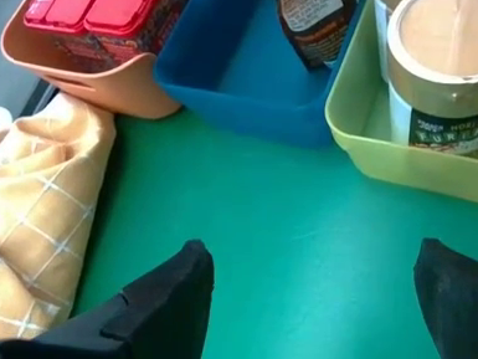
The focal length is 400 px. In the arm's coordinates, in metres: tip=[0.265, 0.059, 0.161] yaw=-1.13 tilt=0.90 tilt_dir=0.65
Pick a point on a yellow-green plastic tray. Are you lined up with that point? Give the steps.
Yellow-green plastic tray: pixel (459, 177)
Spot straight below the gripper: (360, 347)
Offset right in the image ≈ 0.064 m
Offset up in the image ≈ 0.076 m
Image right, in the arm's axes = (cos(yaw), sin(yaw)) = (cos(-1.13), sin(-1.13)) = (0.427, -0.904)
Image up, in the arm's axes = (-sin(yaw), cos(yaw)) = (0.904, 0.427)
Move = offset right * image right + offset up * image up = 0.064 * (0.427, -0.904) + 0.076 * (0.904, 0.427) = (0.096, -0.025) m
Goal = tip + move = (0.265, 0.059) + (0.096, -0.025) = (0.361, 0.034) m
Length of the move = sqrt(0.096^2 + (-0.025)^2) = 0.099 m
Lined up (within 0.02 m)? 0.099 >= 0.02, so no
